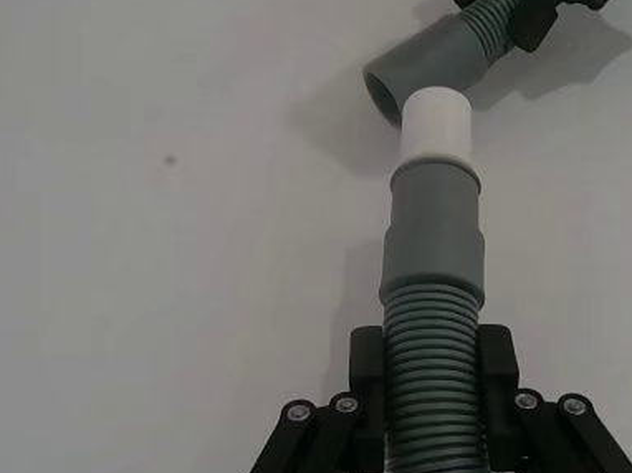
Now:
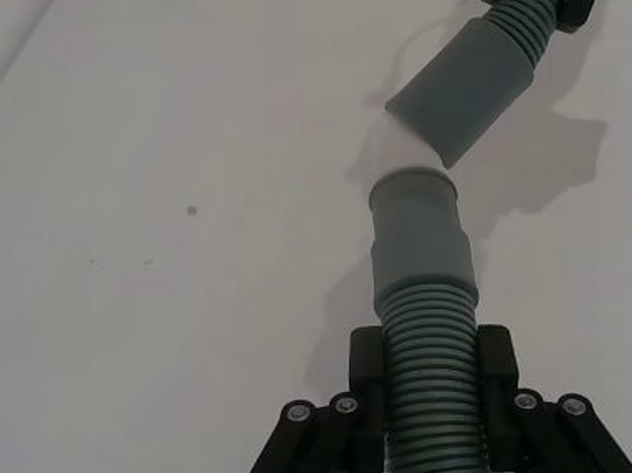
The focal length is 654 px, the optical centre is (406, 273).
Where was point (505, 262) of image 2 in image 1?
[494, 225]
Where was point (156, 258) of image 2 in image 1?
[112, 185]
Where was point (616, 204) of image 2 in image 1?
[615, 177]
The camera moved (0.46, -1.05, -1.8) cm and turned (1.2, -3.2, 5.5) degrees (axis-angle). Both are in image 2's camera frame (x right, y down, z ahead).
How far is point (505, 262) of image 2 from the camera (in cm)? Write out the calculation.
In image 1: (494, 225)
Lens distortion: small
Without the rotation = (494, 225) rotated by (-1.2, 3.2, -5.5) degrees = (527, 228)
Parallax in y = 228 - 262 = -34 px
Pixels from centre = 228 - 273 = -45 px
Depth = (focal length × move down - pixels from centre × move ahead) / parallax = (654 × (-1.05) - (-45) × (-1.8)) / (-34) = (-686.7 - 81) / (-34) = -767.7 / (-34) = 22.6 cm
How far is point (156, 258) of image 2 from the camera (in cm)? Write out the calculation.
In image 1: (112, 185)
Lens distortion: small
Without the rotation = (112, 185) rotated by (-1.2, 3.2, -5.5) degrees = (149, 227)
Parallax in y = 227 - 258 = -31 px
Pixels from centre = 227 - 273 = -46 px
Depth = (focal length × move down - pixels from centre × move ahead) / parallax = (654 × (-1.05) - (-46) × (-1.8)) / (-31) = (-686.7 - 82.8) / (-31) = -769.5 / (-31) = 24.8 cm
